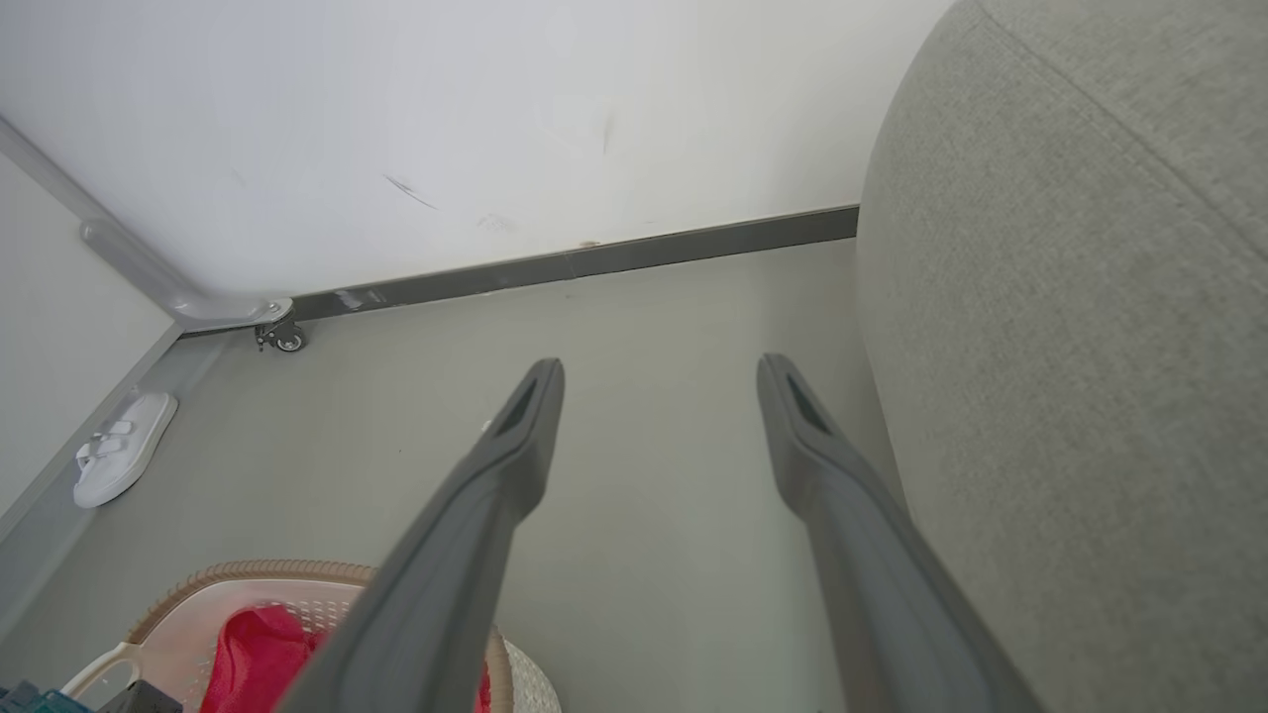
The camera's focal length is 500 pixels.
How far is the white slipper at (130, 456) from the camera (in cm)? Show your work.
Actual span ≈ 6.9 cm
Edges: (108, 431), (143, 470)
Span in pixels = √((143 − 108)² + (470 − 431)²) = 52 px
Depth = focal length × actual span / span in pixels = 500 × 6.9 / 52 = 66.3 cm
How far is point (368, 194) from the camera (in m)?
0.594
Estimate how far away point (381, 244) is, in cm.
65.3
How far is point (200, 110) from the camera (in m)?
0.522
